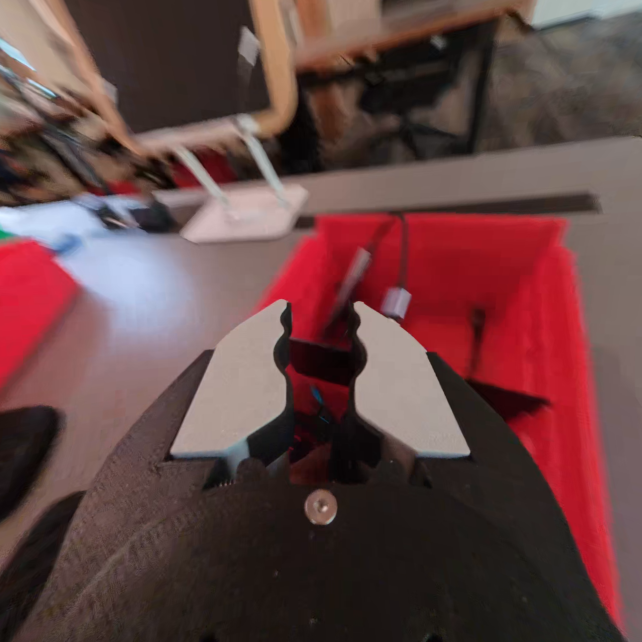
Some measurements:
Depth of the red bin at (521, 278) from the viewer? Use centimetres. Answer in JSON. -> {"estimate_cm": 24.8}
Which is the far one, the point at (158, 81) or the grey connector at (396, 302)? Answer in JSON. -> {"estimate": "point at (158, 81)"}
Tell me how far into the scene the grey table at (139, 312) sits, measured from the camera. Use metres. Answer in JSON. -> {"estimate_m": 0.433}
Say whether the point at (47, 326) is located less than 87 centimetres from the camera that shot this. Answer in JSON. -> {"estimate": true}
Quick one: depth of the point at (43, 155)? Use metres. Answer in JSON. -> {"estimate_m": 3.149}
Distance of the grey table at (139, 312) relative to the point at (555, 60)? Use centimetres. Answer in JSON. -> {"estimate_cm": 389.6}
